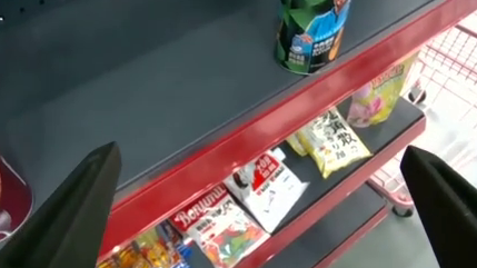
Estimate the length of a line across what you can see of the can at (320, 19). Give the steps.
Real size ≈ 6.1 cm
Edge pixels: (282, 16), (345, 21)
Apparent size = √((345 - 282)² + (21 - 16)²) = 63 px
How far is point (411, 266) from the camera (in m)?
1.244
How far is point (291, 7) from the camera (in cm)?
33.3
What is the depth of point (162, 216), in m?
0.335
